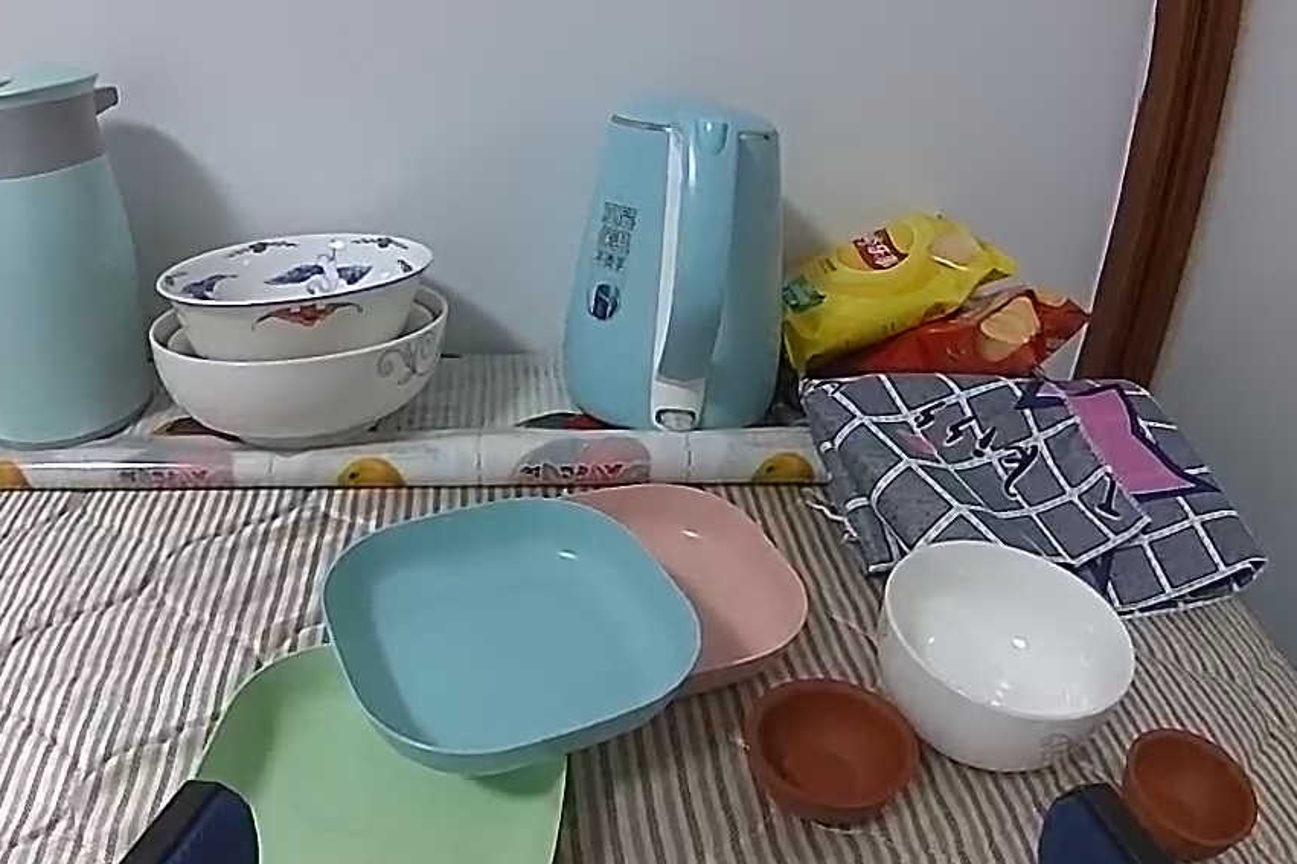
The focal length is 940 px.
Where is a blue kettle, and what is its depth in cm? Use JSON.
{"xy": [669, 326], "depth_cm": 51.0}
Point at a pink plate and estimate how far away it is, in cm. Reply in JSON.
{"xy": [738, 581], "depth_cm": 48.2}
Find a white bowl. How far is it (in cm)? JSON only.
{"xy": [1000, 657], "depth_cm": 43.4}
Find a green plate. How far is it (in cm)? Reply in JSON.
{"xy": [381, 849], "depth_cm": 33.5}
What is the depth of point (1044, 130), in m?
0.686
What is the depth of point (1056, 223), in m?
0.736
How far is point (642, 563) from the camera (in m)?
0.405
